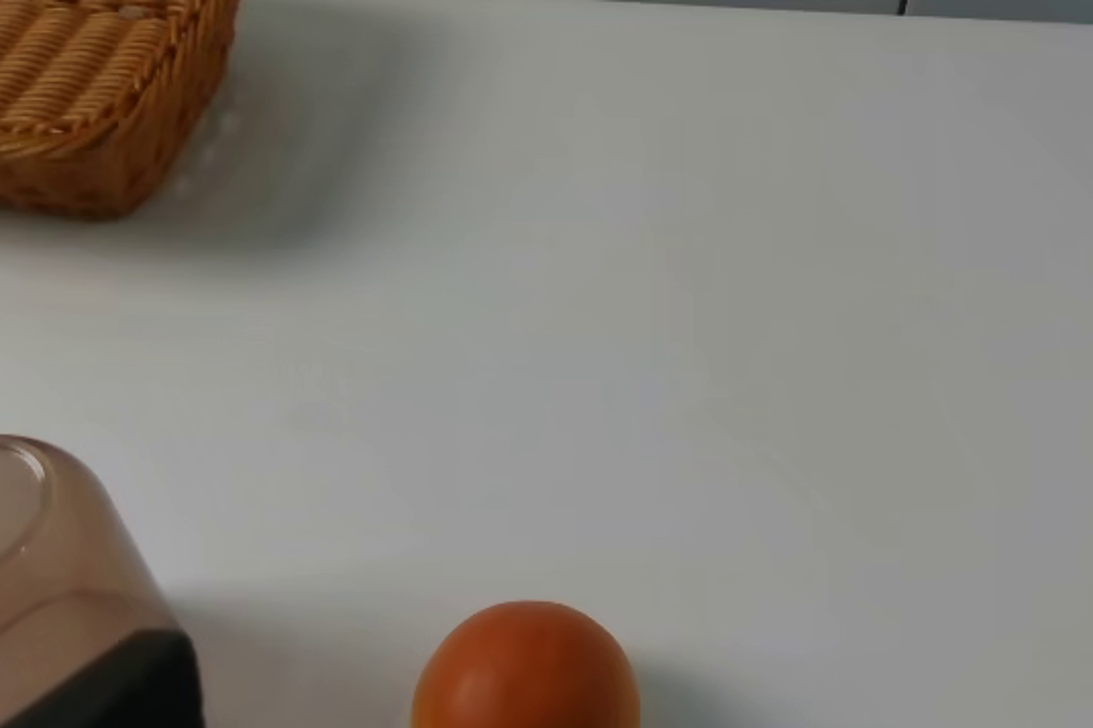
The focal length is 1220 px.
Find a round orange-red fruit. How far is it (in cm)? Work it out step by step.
Location: (529, 706)
Endpoints: (410, 718), (639, 718)
Span in the image = 639 - 410 = 229 px
Actual span ≈ 6.4 cm
Depth = focal length · actual span / span in the image = 1220 · 6.4 / 229 = 34.1 cm
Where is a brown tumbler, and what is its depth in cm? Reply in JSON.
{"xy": [39, 553], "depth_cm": 31.8}
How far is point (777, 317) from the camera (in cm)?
51.2
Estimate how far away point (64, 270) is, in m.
0.514
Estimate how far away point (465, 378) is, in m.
0.483
